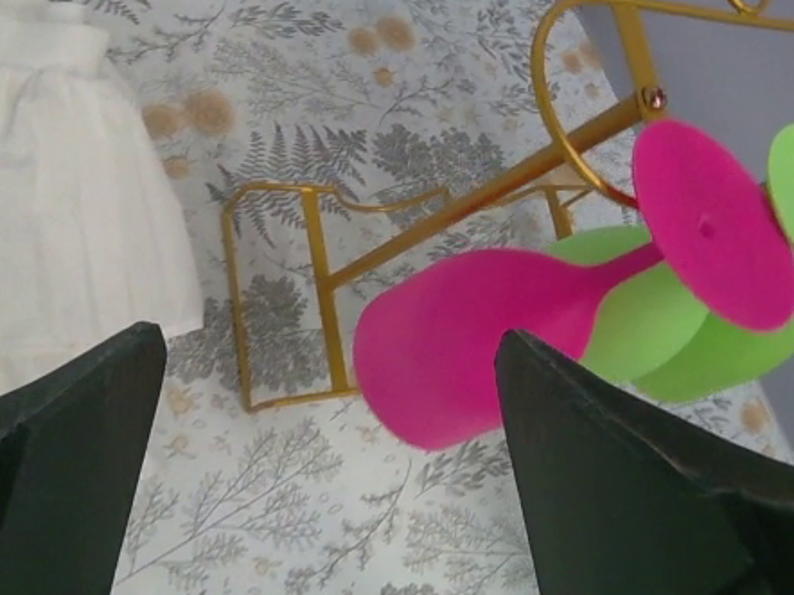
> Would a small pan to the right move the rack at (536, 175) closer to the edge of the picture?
No.
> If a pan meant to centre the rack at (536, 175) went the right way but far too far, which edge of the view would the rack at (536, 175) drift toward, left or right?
Left.
